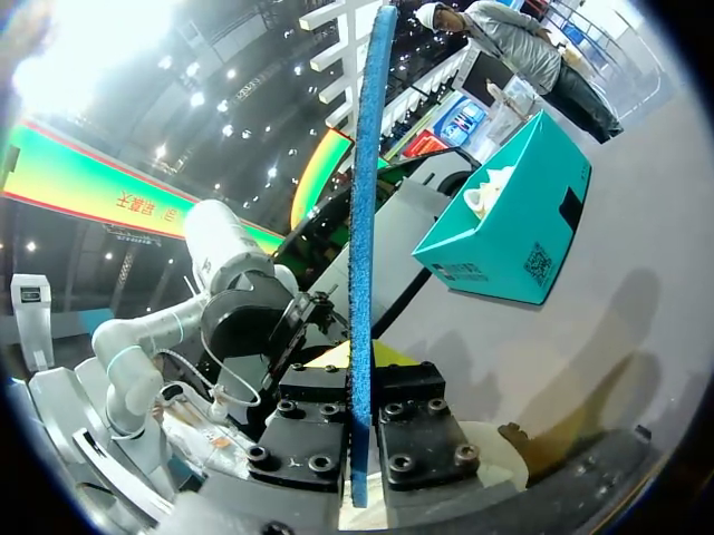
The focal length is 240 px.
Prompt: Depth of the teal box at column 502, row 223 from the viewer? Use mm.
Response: Approx. 238 millimeters

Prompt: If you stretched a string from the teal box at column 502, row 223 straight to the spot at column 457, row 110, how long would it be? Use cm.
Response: Approx. 830.1 centimeters

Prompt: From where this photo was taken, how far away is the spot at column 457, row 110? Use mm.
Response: Approx. 6253 millimeters

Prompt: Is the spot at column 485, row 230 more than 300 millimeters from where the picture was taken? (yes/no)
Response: No

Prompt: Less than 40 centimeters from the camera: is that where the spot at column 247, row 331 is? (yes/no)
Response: Yes

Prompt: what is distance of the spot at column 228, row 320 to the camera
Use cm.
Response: Approx. 17.0 centimeters

